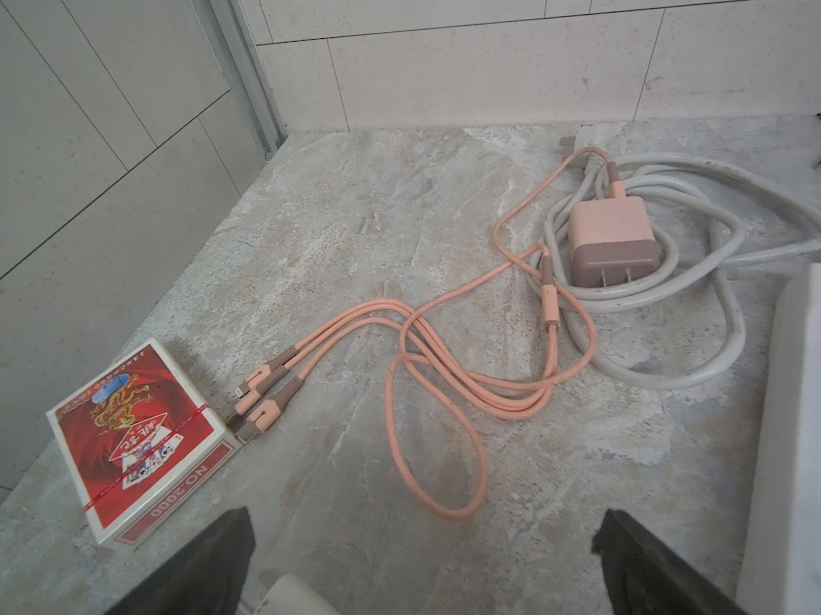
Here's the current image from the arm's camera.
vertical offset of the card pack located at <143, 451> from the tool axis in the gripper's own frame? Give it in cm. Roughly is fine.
4 centimeters down.
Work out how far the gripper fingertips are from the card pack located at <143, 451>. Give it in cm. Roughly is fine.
About 15 centimeters.
